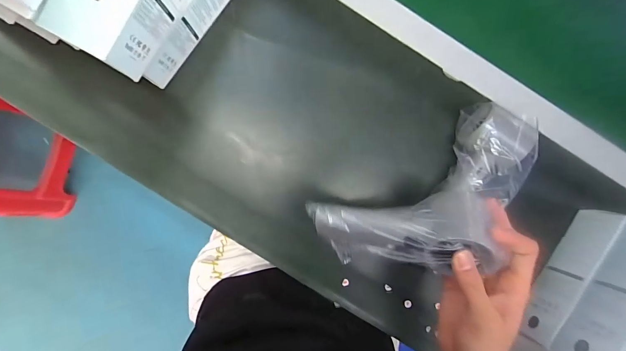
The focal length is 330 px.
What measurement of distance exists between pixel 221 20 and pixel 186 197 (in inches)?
8.40

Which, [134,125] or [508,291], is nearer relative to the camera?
[508,291]

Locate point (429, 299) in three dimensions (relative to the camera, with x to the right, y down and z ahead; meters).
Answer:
(0.139, 0.147, 0.388)

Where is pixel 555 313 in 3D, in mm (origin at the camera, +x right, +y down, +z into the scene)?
(253, 145, 341)

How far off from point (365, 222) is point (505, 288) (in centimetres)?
13.0

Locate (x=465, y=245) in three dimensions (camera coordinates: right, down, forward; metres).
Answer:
(0.124, 0.057, 0.266)

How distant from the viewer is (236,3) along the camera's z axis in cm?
39.0

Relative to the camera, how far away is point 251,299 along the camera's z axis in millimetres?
453

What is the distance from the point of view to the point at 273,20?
1.315 ft

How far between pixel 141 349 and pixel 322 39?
1.104 metres

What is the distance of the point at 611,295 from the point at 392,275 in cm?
20.2

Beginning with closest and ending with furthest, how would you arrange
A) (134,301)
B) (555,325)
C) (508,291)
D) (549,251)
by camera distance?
(508,291)
(555,325)
(549,251)
(134,301)

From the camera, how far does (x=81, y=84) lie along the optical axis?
0.379 meters

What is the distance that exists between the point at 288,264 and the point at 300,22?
0.293 m

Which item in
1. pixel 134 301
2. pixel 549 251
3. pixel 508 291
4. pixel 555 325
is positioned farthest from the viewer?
pixel 134 301

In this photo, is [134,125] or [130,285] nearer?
[134,125]

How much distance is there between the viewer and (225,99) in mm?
412

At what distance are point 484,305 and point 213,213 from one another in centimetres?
28.5

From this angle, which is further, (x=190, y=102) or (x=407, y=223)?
(x=190, y=102)

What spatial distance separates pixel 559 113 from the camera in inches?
16.13

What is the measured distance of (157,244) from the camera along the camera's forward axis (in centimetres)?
111.4

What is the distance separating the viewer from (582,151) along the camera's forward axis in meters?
0.422

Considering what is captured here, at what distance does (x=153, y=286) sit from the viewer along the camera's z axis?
108.2 centimetres
